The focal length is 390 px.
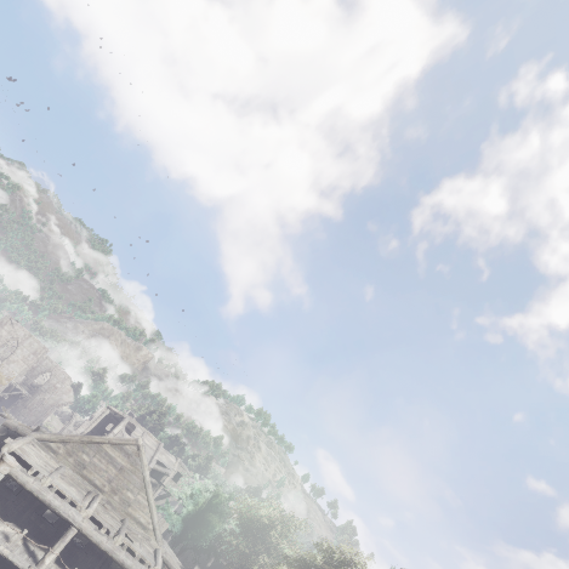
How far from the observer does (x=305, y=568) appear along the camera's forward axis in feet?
63.8

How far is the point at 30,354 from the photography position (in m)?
43.7

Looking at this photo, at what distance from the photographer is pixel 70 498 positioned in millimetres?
16022

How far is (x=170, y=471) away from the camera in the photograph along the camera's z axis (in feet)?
123

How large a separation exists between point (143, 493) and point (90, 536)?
361 cm

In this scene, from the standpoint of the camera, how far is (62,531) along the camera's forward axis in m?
16.8

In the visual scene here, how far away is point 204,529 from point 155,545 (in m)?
11.0

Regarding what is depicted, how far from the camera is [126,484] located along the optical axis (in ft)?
62.2

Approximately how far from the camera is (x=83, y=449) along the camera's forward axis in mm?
18874

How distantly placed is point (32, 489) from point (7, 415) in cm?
927

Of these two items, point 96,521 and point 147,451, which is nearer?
point 96,521

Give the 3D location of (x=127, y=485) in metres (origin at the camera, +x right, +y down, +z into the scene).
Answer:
(-8.20, 10.63, 18.95)

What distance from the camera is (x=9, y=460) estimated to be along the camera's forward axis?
1171 centimetres

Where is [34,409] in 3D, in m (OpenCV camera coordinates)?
(-41.68, 21.20, 60.99)

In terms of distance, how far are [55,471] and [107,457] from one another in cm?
270

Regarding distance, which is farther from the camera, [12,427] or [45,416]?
[45,416]

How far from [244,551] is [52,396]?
5086 cm

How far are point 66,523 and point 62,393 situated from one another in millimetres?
55340

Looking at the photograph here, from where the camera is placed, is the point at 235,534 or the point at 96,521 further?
the point at 235,534

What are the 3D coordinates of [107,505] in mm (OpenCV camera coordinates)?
(-8939, 11209, 18121)

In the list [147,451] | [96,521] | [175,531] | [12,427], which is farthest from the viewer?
[147,451]

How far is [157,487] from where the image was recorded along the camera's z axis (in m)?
38.1

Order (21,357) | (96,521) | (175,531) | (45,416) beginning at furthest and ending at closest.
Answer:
1. (45,416)
2. (21,357)
3. (175,531)
4. (96,521)
